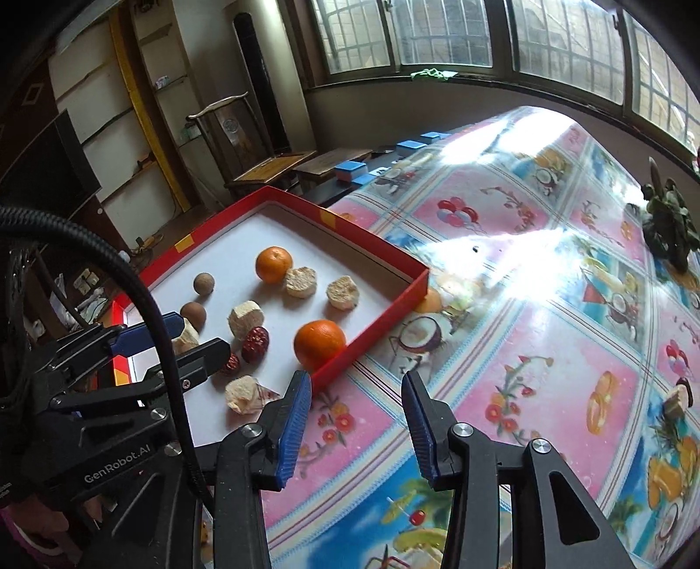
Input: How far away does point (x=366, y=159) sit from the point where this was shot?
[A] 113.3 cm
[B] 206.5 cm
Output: [A]
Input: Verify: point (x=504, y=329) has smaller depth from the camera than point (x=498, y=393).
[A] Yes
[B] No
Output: [B]
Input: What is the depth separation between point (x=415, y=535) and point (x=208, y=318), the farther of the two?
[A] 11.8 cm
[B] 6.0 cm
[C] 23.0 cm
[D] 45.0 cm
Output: [A]
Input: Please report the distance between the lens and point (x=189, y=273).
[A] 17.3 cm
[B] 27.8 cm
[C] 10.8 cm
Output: [B]
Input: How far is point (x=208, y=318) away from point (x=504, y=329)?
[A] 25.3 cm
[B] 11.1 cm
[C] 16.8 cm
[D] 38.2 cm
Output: [A]
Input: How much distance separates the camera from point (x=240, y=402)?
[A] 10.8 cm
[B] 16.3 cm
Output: [B]
